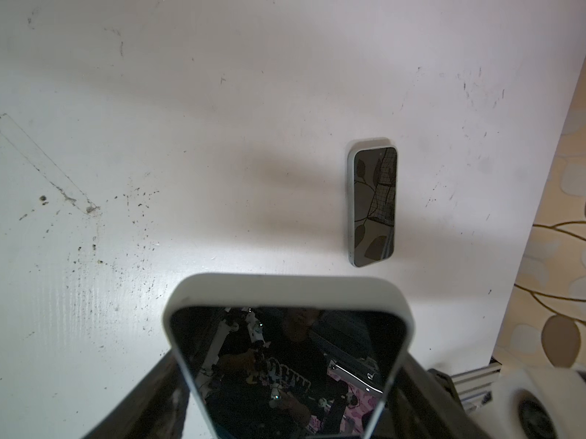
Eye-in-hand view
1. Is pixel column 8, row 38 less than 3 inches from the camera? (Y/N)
N.
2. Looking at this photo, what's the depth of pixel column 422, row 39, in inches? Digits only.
12.5
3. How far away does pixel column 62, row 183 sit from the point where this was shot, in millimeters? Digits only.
196
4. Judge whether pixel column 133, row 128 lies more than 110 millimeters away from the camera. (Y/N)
Y.
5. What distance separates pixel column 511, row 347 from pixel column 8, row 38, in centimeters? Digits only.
92.5
